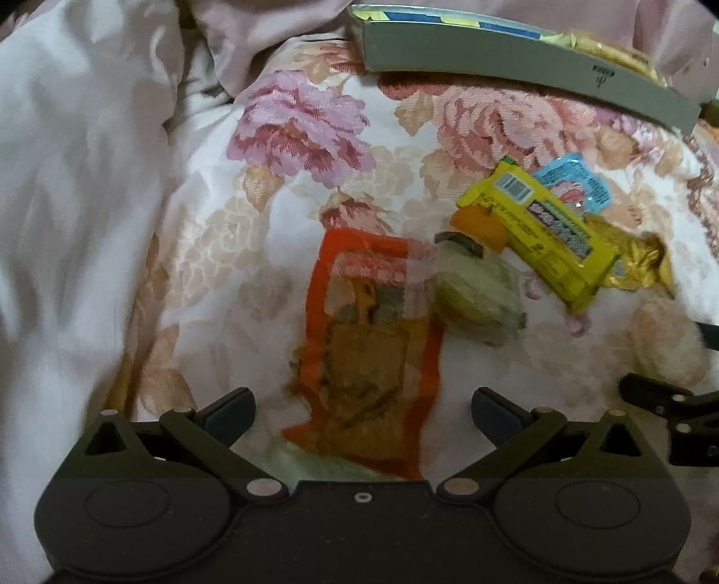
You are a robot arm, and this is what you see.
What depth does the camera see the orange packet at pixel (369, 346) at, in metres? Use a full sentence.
Along the camera's viewing axis, the orange packet at pixel (369, 346) is 0.150 metres out.
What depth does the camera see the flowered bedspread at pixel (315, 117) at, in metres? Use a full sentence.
Along the camera's viewing axis, the flowered bedspread at pixel (315, 117) is 0.208 metres out.
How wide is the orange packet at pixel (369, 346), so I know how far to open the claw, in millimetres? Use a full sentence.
To grasp the orange packet at pixel (369, 346), the gripper must open about 65 millimetres.
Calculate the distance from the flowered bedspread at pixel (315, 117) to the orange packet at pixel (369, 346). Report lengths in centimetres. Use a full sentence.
The orange packet at pixel (369, 346) lies at a distance from the flowered bedspread at pixel (315, 117) of about 16.8 centimetres.
